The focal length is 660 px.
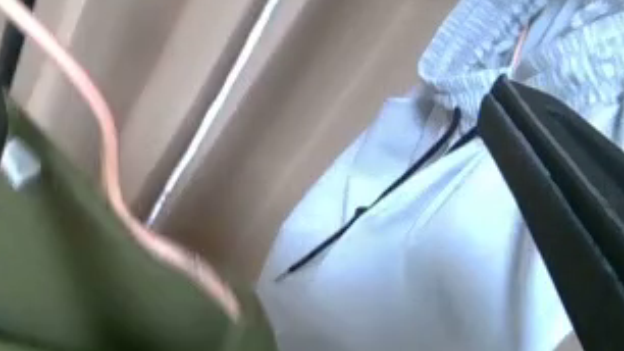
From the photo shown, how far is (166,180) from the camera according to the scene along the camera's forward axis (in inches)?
39.26

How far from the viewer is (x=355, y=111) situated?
0.756 m

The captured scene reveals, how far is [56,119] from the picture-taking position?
1.011m

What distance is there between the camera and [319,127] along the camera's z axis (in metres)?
0.797

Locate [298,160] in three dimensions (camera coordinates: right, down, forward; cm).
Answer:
(-1.8, -1.9, 84.1)

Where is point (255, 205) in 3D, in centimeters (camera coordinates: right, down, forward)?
(-7.9, 4.1, 92.4)

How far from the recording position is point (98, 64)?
0.866 metres

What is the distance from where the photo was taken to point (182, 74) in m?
0.818

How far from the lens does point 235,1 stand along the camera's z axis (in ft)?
2.383

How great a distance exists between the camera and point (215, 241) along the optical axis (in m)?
1.021

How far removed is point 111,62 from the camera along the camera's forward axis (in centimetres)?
84.9

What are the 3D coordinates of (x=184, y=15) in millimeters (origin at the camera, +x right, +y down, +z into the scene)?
(-146, -185, 747)
